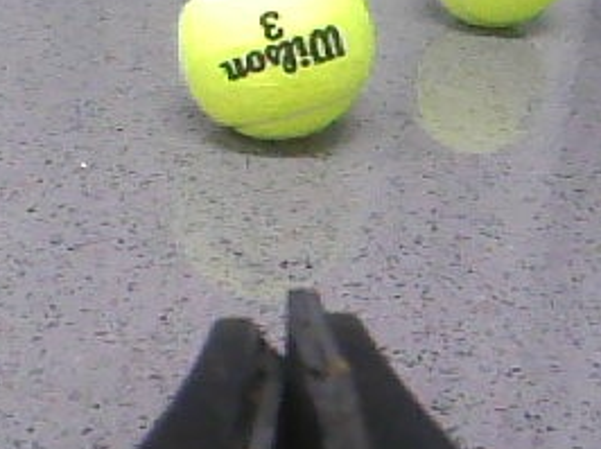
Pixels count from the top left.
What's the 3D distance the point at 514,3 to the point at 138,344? ~11.5 inches
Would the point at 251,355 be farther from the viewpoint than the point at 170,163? no
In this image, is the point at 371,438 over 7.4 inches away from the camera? no
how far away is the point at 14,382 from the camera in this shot ~10.0 inches
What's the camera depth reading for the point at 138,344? ~10.7 inches
